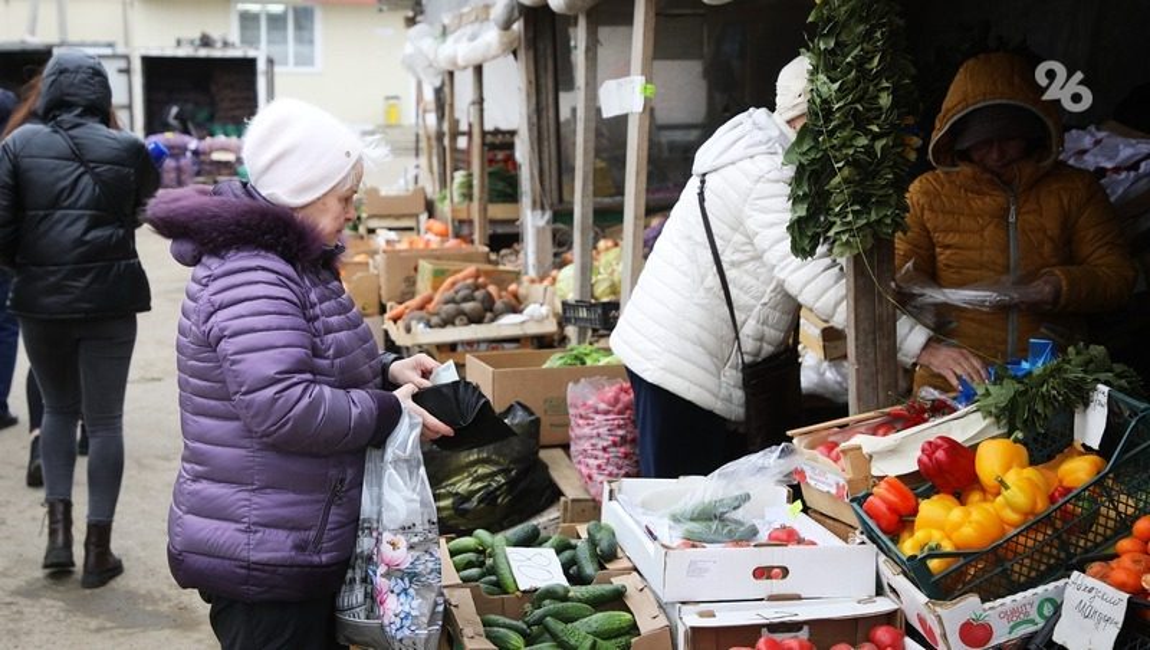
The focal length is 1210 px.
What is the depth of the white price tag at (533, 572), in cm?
345.7
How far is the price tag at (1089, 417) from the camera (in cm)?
292.8
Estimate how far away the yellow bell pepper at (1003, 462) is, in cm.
290.6
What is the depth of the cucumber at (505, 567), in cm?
342.4
